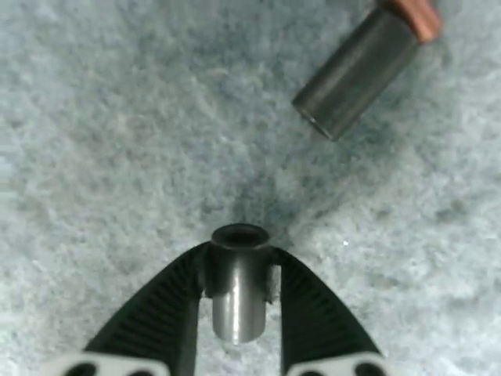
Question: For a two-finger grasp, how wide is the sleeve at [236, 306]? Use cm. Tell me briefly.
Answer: Just about 2.0 centimetres.

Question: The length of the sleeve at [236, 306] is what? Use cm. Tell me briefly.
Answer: I'd say 3.7 centimetres.

